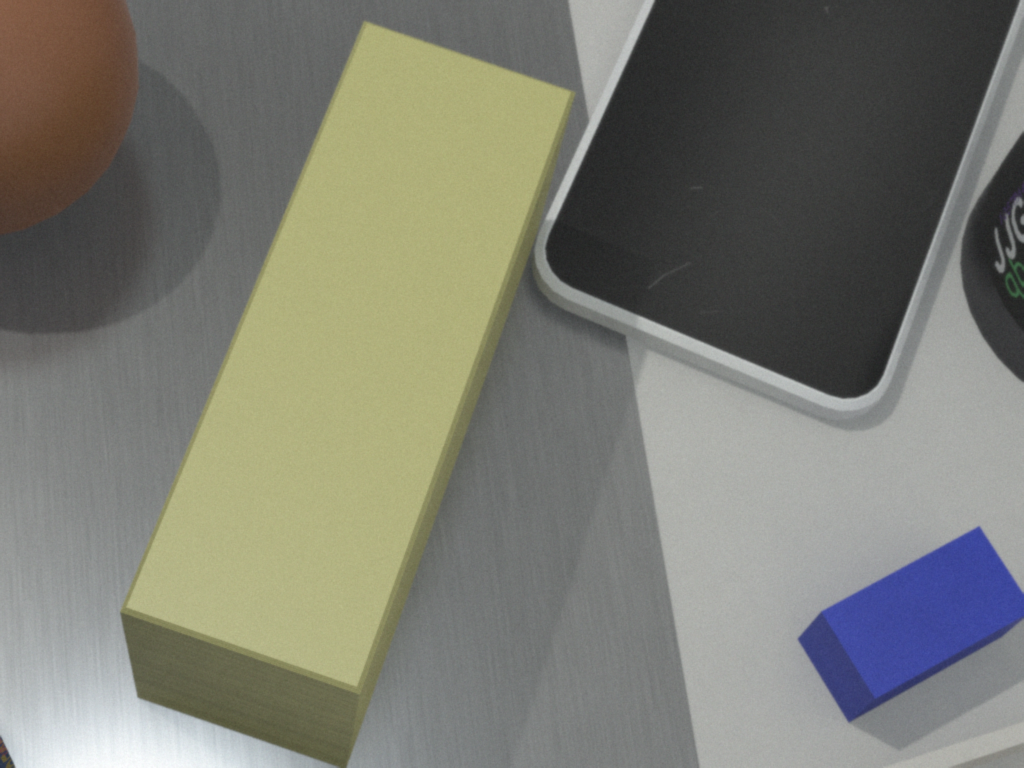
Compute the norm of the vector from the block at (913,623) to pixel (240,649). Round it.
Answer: 13 centimetres
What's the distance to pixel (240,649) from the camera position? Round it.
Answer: 34 centimetres
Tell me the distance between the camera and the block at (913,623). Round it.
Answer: 40 centimetres
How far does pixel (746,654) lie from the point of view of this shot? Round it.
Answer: 42 centimetres
